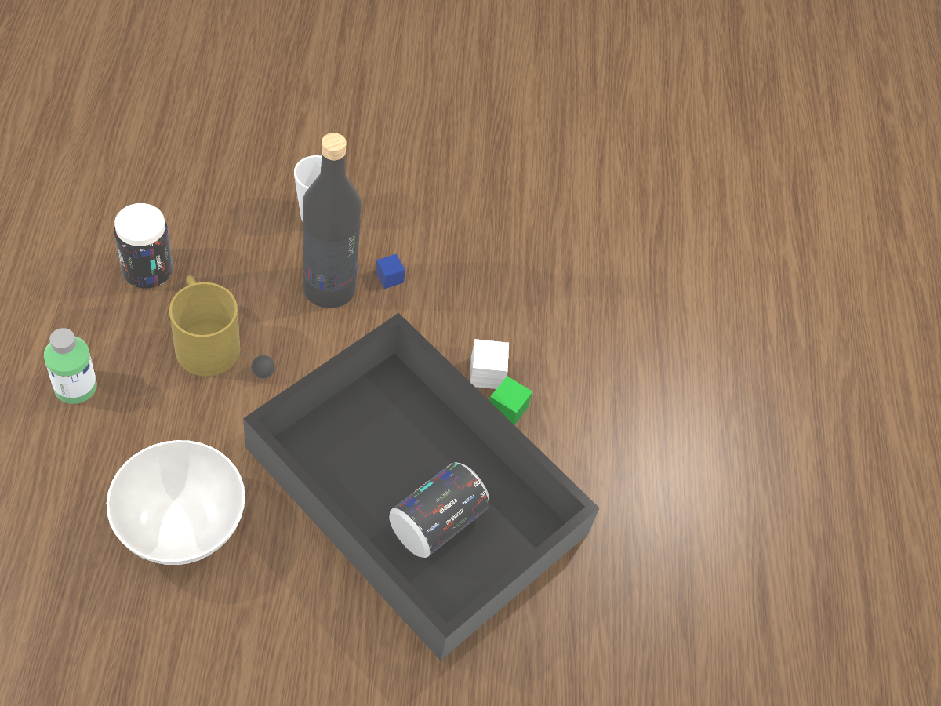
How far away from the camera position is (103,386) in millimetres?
1700

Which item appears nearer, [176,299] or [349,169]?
[176,299]

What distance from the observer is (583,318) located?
6.063ft

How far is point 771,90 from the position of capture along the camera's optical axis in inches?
84.76

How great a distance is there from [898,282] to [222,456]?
1.052 m

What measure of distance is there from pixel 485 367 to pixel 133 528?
49.9 centimetres

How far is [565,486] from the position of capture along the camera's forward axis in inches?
63.31

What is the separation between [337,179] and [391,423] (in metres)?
0.334

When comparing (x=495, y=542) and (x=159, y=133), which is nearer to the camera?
(x=495, y=542)

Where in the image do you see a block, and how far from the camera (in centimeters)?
[488,363], 173.1 centimeters

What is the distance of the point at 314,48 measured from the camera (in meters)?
2.089

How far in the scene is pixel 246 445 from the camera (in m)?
1.665

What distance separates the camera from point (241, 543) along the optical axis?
1.599 meters

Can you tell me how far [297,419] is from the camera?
1.697m

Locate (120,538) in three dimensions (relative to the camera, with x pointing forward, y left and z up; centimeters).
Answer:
(151.6, 41.4, -21.9)

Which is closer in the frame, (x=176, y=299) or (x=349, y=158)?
(x=176, y=299)

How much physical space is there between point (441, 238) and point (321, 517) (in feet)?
1.666

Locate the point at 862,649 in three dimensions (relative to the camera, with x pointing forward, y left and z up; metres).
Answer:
(1.612, -0.493, -0.372)
